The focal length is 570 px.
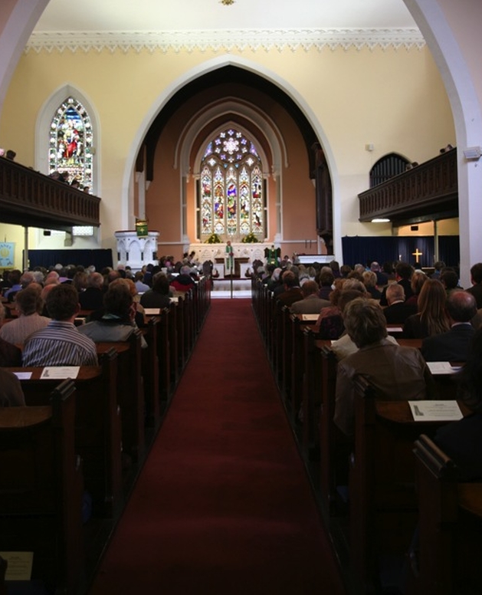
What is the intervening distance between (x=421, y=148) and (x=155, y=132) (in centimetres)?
912

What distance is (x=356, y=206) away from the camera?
16944mm

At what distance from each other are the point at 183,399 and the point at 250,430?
1159 millimetres

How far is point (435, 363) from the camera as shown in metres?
3.21

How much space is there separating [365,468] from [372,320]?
0.78m

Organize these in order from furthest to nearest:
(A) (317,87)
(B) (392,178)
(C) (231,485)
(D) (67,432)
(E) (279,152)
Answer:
(E) (279,152)
(A) (317,87)
(B) (392,178)
(C) (231,485)
(D) (67,432)

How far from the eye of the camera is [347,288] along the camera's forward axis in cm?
486

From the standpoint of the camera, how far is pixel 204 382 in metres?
6.36

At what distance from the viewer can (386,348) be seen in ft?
8.90

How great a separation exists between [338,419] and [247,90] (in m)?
21.7

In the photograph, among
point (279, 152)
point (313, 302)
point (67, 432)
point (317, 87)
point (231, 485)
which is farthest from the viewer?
point (279, 152)

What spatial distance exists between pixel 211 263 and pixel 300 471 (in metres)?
16.7

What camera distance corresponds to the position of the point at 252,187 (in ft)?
81.9

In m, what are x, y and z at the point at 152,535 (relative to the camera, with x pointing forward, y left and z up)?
(2.90, 0.45, -1.21)

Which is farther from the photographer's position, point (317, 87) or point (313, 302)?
point (317, 87)

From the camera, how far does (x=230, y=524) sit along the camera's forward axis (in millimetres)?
3018

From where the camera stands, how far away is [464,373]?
167 centimetres

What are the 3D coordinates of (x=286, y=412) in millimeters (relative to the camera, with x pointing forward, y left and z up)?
(5125, -406, -1035)

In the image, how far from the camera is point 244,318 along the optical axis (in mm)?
11952

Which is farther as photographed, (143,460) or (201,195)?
(201,195)

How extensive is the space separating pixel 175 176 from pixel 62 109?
6259 mm

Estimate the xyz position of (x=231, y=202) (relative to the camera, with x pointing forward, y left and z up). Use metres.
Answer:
(25.01, 0.44, 4.14)

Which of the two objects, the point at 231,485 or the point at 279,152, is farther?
the point at 279,152
